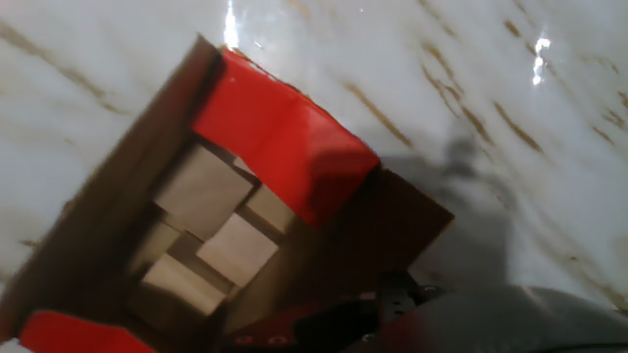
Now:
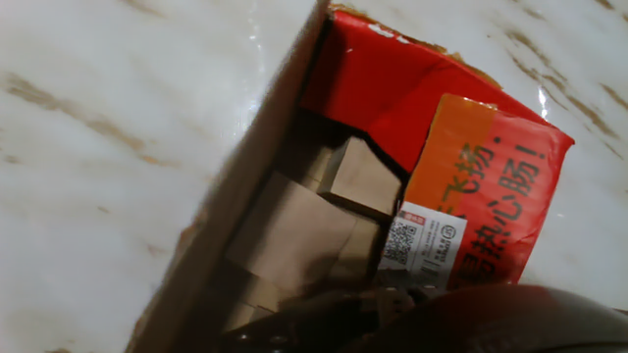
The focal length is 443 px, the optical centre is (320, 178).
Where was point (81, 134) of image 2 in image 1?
[55, 79]
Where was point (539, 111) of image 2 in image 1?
[435, 115]
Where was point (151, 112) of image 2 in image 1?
[113, 68]
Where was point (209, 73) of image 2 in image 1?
[165, 42]
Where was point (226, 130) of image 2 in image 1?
hidden
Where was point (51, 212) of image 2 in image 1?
[28, 138]
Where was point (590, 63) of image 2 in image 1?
[487, 81]
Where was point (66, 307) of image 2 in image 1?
[37, 212]
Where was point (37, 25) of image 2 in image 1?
out of view
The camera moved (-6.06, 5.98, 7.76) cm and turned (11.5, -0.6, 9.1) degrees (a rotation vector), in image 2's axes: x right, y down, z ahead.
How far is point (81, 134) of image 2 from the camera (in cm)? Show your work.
Match in image 1: (55, 79)
Lens distortion: small
Corrected for the turn = (55, 79) rotated by (-11.5, 0.6, -9.1) degrees = (60, 211)
Shift in y = 211 − 134 = 77 px
Pixels from centre = 211 − 178 = 33 px
Depth = (focal length × move down − pixels from centre × move ahead) ÷ shift = (443 × 5.98 − 33 × 7.76) ÷ 77 = (2649.14 − 256.08) ÷ 77 = 2393.06 ÷ 77 = 31.1 cm
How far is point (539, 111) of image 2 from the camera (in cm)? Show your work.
Match in image 1: (435, 115)
Lens distortion: small
Corrected for the turn = (435, 115) rotated by (-11.5, 0.6, -9.1) degrees = (434, 186)
Shift in x = 434 − 539 = -105 px
Pixels from centre = 434 − 320 = 114 px
Depth = (focal length × move right − pixels from centre × move ahead) ÷ shift = (443 × (-6.06) − 114 × 7.76) ÷ (-105) = (-2684.58 − 884.64) ÷ (-105) = -3569.22 ÷ (-105) = 34.0 cm
